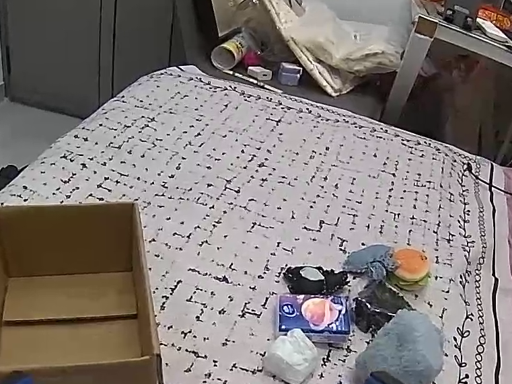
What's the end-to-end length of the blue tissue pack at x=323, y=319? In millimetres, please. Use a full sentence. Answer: In real life, the blue tissue pack at x=323, y=319 is about 75 millimetres long.
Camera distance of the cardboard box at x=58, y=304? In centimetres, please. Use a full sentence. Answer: From the lens, the cardboard box at x=58, y=304 is about 50.9 centimetres away.
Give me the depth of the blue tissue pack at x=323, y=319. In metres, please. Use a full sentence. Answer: Along the camera's viewing axis, the blue tissue pack at x=323, y=319 is 0.482 metres out.
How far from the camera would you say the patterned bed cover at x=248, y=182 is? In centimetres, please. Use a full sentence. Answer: Looking through the camera, the patterned bed cover at x=248, y=182 is about 69.9 centimetres away.
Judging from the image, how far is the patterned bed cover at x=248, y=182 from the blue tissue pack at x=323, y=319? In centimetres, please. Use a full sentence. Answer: The segment joining the patterned bed cover at x=248, y=182 and the blue tissue pack at x=323, y=319 has a length of 27.8 centimetres.
